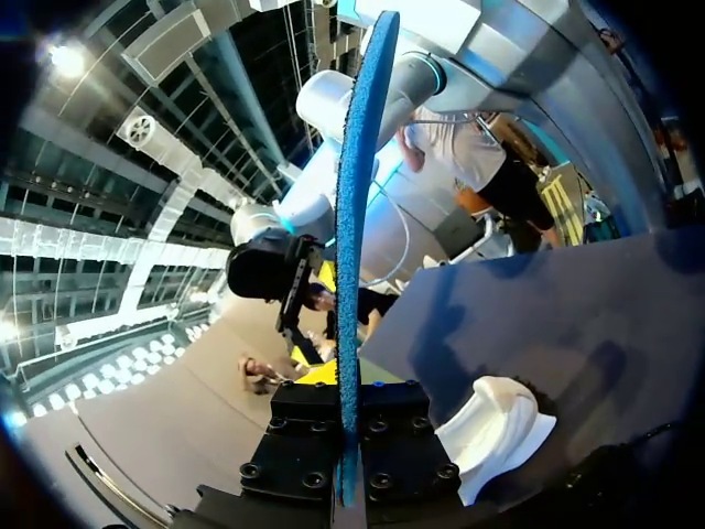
3D distance between point x=159, y=360 and point x=240, y=175: 596 cm
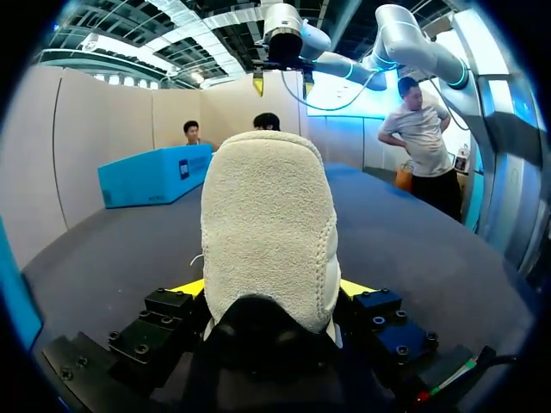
3D distance between point x=354, y=70 and point x=375, y=169: 110 cm
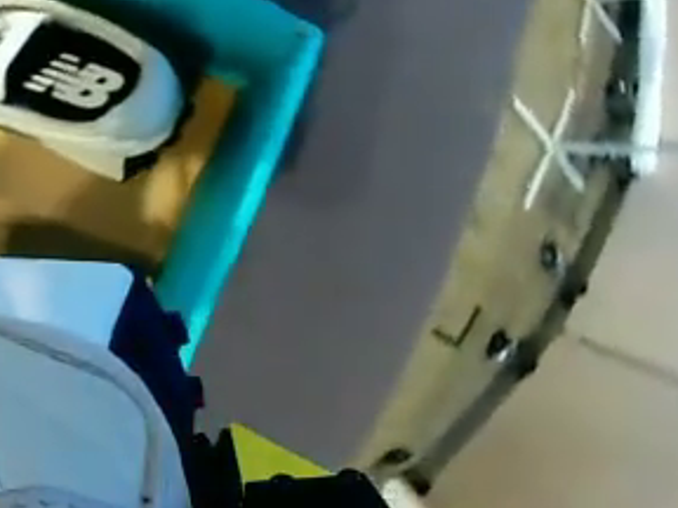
3D distance between point x=156, y=184 and point x=111, y=78: 9 cm
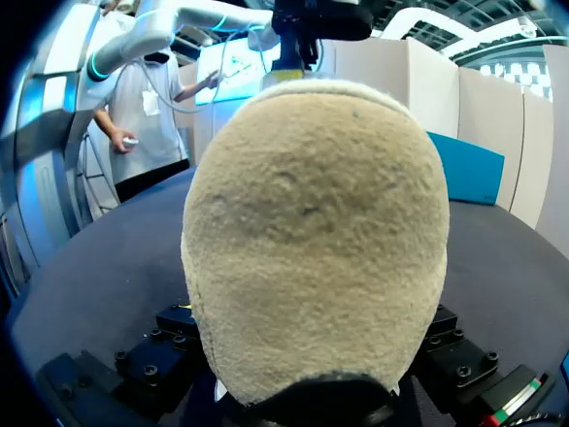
3D distance between point x=241, y=213 and point x=156, y=276: 17 cm
